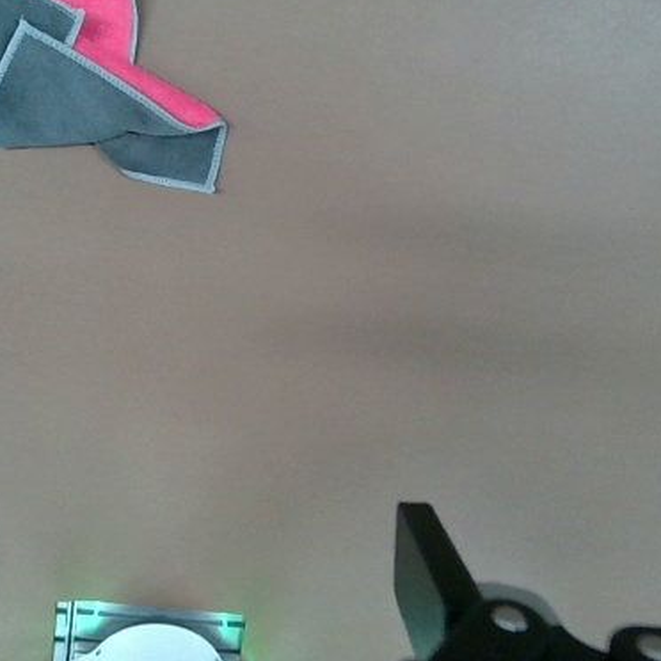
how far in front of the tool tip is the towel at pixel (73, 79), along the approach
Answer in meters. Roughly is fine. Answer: 0.37 m
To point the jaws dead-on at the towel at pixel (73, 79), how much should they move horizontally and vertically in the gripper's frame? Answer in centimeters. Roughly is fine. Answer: 11 cm left, 16 cm up
